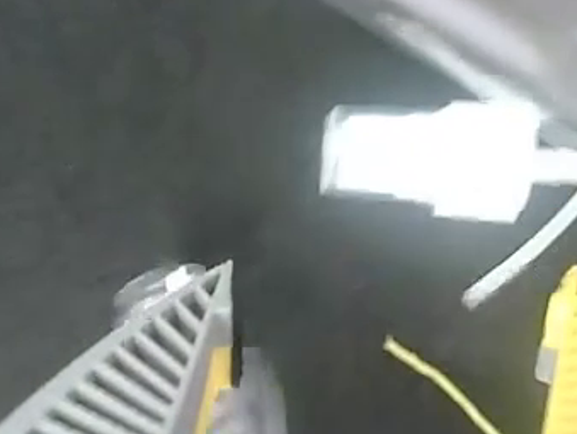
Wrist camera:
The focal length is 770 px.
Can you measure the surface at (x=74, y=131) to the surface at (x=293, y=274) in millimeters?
approx. 58 mm

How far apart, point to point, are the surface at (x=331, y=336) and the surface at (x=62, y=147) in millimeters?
approx. 75 mm

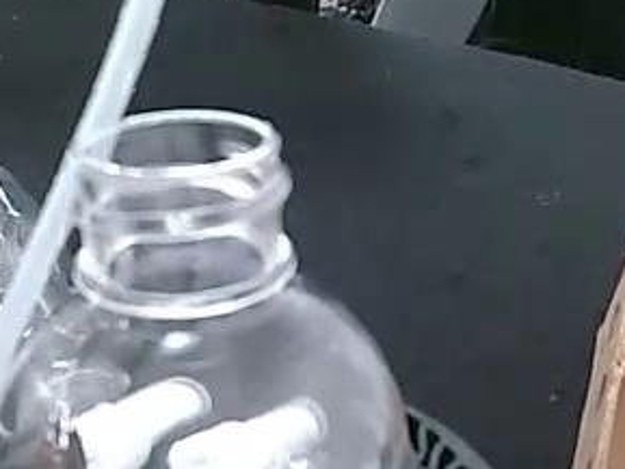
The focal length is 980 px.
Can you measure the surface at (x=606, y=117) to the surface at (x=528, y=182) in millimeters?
approx. 65 mm

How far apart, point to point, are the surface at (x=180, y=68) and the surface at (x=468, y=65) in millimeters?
approx. 135 mm

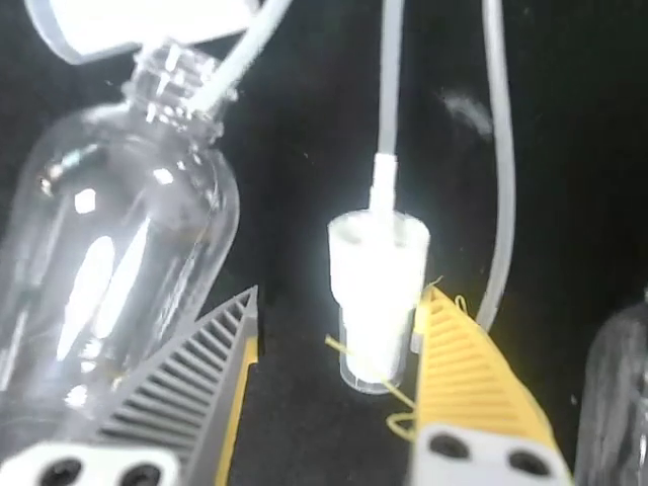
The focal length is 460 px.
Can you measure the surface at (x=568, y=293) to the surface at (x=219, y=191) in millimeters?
approx. 97 mm

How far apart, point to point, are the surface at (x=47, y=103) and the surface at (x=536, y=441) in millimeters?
approx. 130 mm

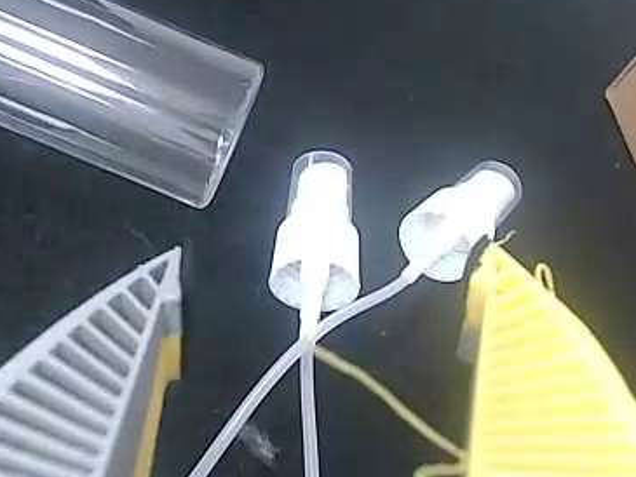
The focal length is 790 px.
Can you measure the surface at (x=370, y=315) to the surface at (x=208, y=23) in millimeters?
approx. 119 mm

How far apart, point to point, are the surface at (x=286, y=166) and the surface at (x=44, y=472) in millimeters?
approx. 168 mm

